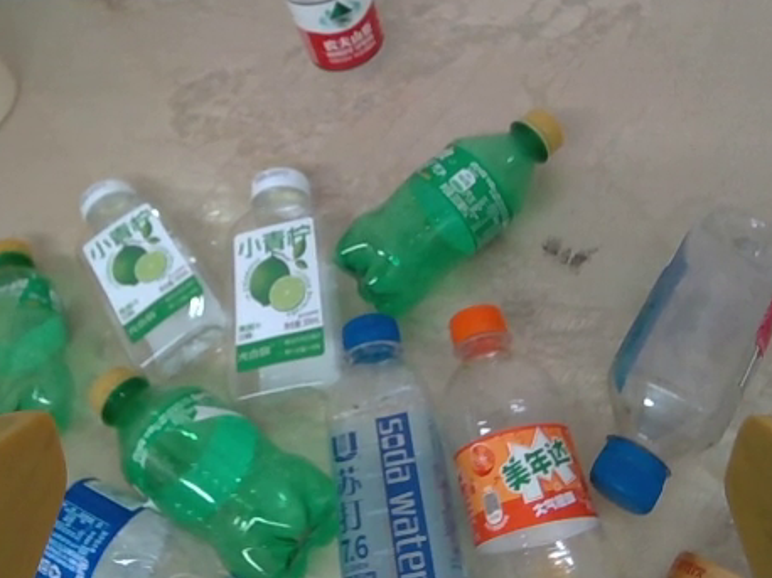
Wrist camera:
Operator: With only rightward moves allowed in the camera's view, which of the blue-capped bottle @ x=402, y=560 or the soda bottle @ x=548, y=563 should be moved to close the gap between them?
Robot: the blue-capped bottle
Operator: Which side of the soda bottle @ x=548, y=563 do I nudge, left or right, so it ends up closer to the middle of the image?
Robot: right
